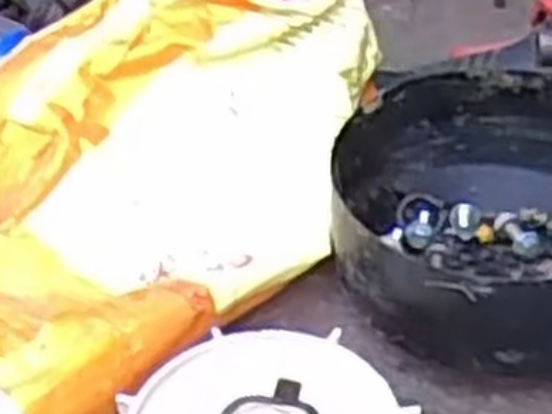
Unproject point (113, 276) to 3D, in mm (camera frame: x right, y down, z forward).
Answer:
(-91, 39, 638)

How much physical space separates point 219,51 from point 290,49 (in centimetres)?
4.4

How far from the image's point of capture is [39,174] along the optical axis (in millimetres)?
661

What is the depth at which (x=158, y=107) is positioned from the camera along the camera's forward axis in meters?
0.691

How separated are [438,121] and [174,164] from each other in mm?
159

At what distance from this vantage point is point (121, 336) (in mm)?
546

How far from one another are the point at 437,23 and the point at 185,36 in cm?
26.5

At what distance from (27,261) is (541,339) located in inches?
11.04

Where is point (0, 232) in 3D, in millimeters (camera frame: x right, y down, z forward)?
(-155, 14, 643)

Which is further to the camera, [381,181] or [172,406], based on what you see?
[381,181]

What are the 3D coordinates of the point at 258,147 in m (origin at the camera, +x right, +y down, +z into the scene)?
(-0.011, -0.035, 0.675)

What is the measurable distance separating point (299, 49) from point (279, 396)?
0.230 meters

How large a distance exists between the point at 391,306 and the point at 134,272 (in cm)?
15.7

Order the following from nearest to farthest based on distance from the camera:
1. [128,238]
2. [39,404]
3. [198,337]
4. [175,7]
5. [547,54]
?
[547,54] → [39,404] → [198,337] → [128,238] → [175,7]

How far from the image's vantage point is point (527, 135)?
0.676 metres

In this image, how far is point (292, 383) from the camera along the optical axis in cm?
55.8

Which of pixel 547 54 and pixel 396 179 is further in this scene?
pixel 396 179

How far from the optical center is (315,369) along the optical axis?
1.835 ft

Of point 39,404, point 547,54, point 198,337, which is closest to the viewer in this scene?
point 547,54

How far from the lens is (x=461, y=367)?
56.5 cm

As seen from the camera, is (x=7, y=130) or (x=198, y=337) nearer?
(x=198, y=337)

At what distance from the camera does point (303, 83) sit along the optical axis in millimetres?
681

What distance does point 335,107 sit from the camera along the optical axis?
2.188 feet
